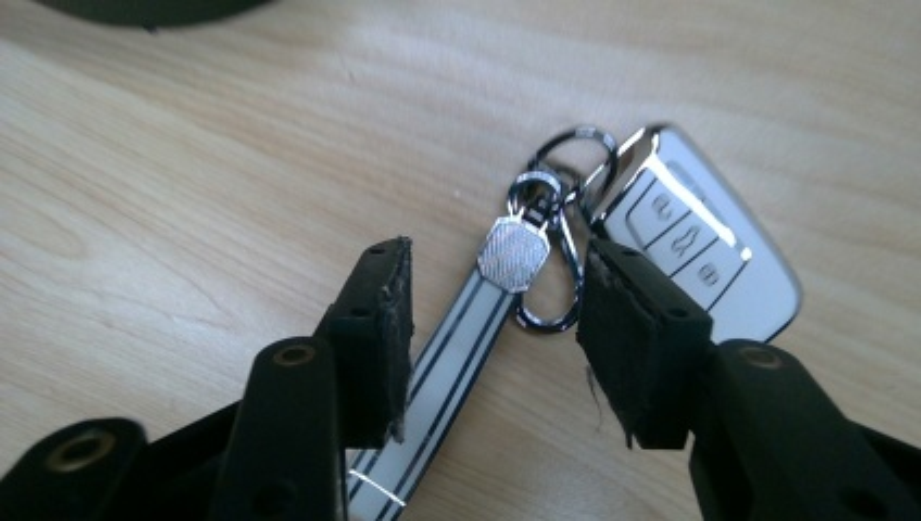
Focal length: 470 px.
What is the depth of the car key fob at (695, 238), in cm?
12.6
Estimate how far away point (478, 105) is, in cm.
14.1
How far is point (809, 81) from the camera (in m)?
0.144
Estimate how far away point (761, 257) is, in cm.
12.6
